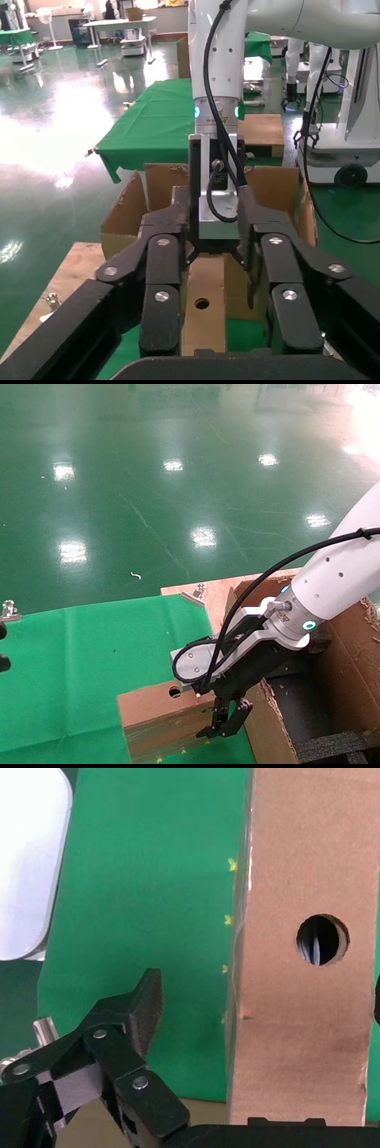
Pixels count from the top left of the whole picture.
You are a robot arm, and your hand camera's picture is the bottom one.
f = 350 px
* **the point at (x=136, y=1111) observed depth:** 3.1 in.
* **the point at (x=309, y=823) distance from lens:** 4.6 in.
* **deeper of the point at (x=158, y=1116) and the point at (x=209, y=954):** The point at (x=209, y=954).
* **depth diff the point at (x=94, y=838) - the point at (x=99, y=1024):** 10.1 in.
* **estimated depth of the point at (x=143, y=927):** 14.1 in.
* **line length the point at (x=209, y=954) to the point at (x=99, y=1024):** 9.3 in.
